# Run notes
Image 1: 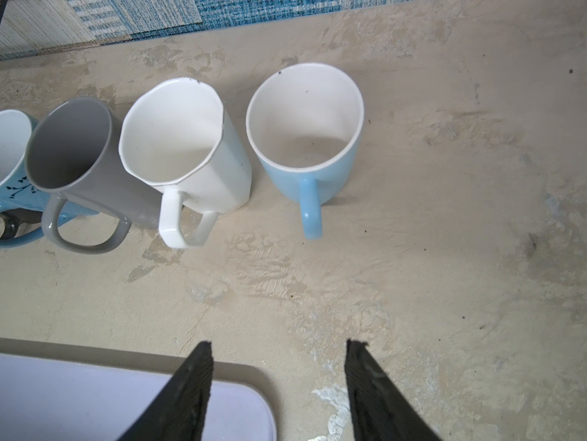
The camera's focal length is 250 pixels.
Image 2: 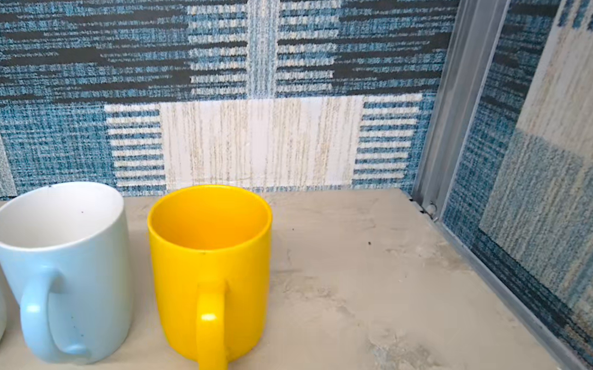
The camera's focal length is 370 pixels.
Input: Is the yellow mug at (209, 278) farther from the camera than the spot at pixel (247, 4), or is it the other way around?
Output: The spot at pixel (247, 4).
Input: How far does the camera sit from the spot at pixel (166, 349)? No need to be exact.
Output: 25 cm.
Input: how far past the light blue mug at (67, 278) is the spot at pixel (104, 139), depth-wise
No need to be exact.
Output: 26 cm.
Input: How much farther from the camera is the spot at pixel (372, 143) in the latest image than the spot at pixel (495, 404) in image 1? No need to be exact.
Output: 32 cm.
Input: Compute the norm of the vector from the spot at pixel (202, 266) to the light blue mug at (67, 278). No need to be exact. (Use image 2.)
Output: 8 cm.
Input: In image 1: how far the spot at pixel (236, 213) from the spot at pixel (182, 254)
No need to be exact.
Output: 7 cm.
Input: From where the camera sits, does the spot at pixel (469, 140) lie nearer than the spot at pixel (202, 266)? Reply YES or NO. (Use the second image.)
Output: NO.
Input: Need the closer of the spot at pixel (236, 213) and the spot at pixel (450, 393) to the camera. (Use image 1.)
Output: The spot at pixel (450, 393).
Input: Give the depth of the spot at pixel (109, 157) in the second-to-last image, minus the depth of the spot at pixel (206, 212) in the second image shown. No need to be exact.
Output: -9 cm.
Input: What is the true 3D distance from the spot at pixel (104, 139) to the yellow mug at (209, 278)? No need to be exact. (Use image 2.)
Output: 34 cm.
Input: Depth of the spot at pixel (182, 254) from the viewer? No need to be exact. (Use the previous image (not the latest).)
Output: 27 cm.
